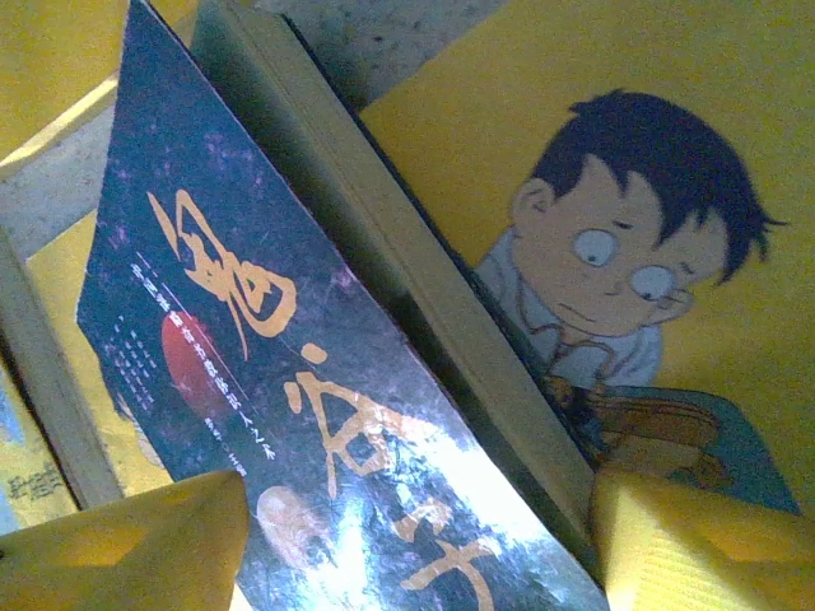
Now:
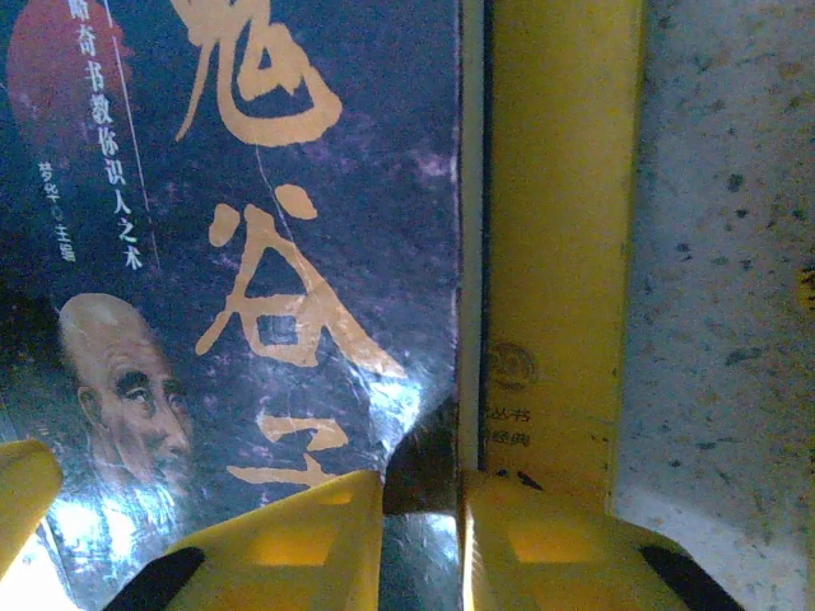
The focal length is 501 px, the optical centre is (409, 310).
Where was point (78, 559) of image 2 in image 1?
out of view
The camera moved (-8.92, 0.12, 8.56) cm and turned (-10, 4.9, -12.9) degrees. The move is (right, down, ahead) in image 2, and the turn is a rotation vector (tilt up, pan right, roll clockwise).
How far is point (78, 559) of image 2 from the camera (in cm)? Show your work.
Same point in image 1: out of view, so can't triangulate
Depth ≈ 15.0 cm
